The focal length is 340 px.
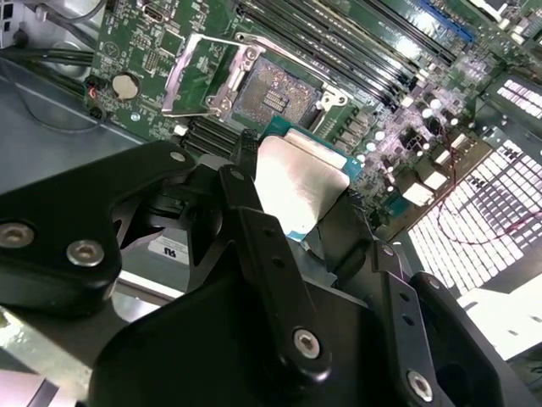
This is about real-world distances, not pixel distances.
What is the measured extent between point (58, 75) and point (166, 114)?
0.135 meters

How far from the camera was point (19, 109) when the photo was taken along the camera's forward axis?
0.836 ft

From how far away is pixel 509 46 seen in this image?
0.644 feet

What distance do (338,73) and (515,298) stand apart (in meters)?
0.195

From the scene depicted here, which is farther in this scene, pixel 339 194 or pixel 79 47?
pixel 79 47

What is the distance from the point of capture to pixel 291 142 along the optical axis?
138mm

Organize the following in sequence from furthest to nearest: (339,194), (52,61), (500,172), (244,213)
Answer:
1. (52,61)
2. (500,172)
3. (339,194)
4. (244,213)

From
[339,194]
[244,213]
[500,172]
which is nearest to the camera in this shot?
[244,213]

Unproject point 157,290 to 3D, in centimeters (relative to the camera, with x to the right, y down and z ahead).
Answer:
(-6.7, 5.3, 19.9)

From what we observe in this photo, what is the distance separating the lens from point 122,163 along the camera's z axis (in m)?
0.088

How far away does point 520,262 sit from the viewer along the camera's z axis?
0.678ft

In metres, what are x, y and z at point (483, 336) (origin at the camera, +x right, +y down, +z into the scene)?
(0.060, 0.038, 0.093)

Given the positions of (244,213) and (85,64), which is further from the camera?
(85,64)

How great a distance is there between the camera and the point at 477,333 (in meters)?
0.093

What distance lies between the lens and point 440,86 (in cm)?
27.0

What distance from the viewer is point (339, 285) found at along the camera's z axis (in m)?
0.124

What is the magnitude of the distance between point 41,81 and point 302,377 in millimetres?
338

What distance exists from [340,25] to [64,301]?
0.253 meters

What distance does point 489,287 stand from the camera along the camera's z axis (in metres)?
0.213

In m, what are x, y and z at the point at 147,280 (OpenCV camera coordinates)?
(-0.071, 0.045, 0.194)

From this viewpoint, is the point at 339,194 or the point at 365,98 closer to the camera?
the point at 339,194

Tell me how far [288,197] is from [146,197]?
0.073 m

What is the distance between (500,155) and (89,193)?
0.286 m
